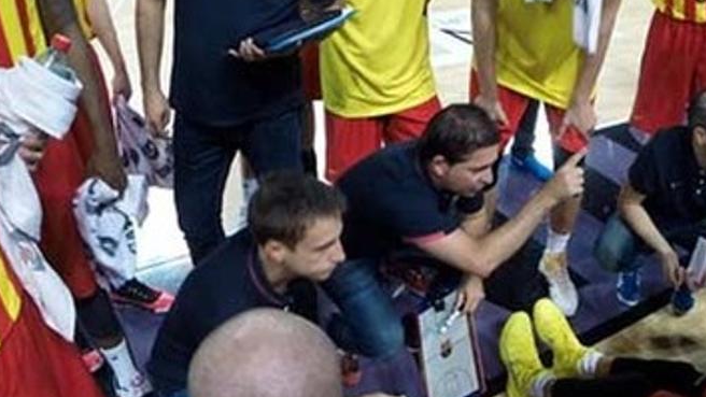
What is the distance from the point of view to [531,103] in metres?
3.35

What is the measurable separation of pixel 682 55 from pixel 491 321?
1.44 metres

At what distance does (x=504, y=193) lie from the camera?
169 inches

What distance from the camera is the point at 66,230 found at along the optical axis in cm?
255

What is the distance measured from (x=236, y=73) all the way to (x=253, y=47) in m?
0.14

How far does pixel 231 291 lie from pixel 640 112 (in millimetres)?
2395

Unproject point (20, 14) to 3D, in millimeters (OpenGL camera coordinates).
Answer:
(-827, 460, -2473)

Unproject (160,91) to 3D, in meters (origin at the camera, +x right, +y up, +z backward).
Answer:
(-0.63, 0.35, -3.19)

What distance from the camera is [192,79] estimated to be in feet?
9.78

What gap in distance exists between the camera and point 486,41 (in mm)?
3169

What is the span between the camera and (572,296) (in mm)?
3435

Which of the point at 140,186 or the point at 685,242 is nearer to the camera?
the point at 140,186

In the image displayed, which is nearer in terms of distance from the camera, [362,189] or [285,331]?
[285,331]

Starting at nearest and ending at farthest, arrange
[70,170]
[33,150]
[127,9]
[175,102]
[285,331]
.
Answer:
[285,331], [33,150], [70,170], [175,102], [127,9]

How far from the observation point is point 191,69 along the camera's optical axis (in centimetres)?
296

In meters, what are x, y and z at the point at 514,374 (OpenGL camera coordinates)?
(0.53, -0.58, -2.97)

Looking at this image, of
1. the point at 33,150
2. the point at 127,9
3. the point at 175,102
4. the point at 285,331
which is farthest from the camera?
the point at 127,9

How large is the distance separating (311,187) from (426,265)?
848mm

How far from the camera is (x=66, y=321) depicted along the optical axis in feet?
6.87

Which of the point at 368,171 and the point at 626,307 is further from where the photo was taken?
the point at 626,307

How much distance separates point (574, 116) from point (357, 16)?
0.82 metres

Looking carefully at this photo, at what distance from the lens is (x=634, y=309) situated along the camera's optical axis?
3479mm

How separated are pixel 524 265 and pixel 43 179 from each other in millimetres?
1868
